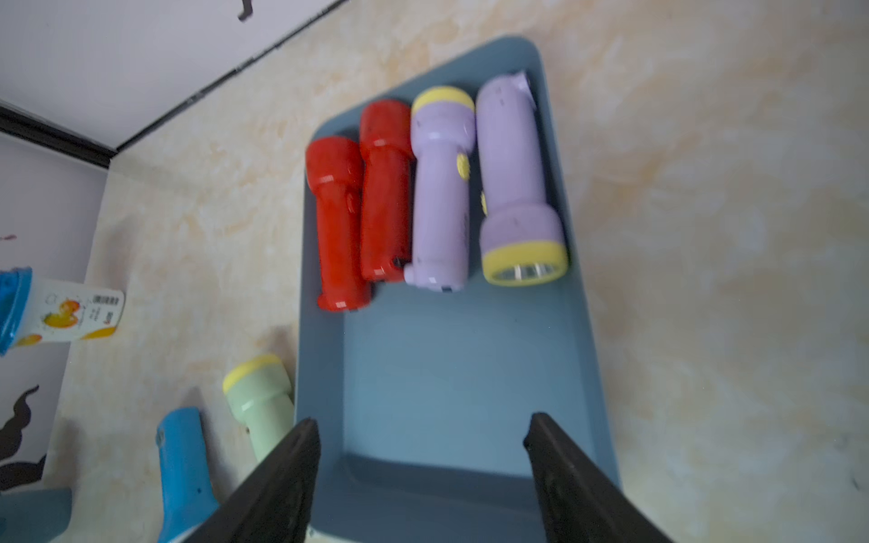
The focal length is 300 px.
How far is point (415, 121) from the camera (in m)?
0.205
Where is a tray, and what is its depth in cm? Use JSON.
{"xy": [427, 376], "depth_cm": 21.2}
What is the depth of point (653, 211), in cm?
17.2
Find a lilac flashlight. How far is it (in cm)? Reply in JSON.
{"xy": [523, 250], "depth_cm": 15.7}
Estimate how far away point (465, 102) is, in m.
0.200
